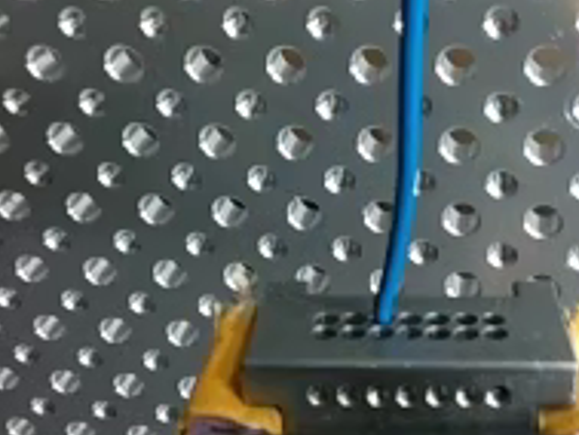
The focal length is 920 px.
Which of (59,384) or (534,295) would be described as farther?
(59,384)

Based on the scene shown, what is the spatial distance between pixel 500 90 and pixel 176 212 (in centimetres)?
9.2

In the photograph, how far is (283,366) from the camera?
0.404ft

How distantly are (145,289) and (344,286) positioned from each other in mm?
57

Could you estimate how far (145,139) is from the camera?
0.240 metres

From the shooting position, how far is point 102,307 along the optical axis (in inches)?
10.60

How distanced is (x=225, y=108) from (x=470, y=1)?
0.065 m

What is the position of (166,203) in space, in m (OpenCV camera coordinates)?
(-0.032, -0.004, 0.249)

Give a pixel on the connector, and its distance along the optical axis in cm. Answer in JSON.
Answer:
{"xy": [412, 347], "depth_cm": 12.4}

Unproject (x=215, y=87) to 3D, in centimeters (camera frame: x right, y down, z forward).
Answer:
(-1.7, -3.1, 22.4)

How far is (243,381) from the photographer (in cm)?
12.6

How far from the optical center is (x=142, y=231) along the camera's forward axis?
0.826ft

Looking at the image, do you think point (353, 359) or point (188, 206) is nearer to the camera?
point (353, 359)

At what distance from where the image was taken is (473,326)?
0.127 meters

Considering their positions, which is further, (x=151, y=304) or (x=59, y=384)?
(x=59, y=384)

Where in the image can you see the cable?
(405, 59)

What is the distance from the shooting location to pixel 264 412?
126 mm

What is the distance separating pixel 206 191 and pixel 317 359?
0.122 meters

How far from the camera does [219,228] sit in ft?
0.803
